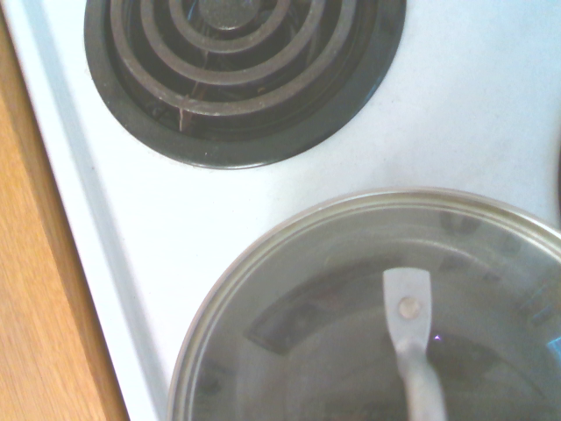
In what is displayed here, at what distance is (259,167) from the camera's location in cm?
29.0

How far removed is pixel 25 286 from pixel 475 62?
0.267m

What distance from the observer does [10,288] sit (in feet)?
0.949

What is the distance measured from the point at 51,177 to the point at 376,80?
7.48 inches

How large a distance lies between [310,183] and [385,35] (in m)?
0.089

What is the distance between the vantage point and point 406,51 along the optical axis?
28.9cm

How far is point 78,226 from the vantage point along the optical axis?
296 mm

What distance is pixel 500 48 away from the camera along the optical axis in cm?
28.1

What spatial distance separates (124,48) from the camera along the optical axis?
11.74 inches

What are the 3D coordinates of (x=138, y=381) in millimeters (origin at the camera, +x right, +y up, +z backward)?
(-74, -92, -279)

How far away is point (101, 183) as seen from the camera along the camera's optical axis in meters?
0.301

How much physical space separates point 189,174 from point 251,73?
2.54 inches

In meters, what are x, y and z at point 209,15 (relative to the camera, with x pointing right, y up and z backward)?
(-0.040, 0.105, -0.296)

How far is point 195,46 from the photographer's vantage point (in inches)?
11.63

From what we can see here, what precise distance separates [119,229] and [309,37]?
0.147 m

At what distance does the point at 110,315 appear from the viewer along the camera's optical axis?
0.939 feet

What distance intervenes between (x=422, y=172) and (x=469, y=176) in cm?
2.3

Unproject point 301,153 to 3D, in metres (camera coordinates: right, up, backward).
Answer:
(0.011, 0.028, -0.288)
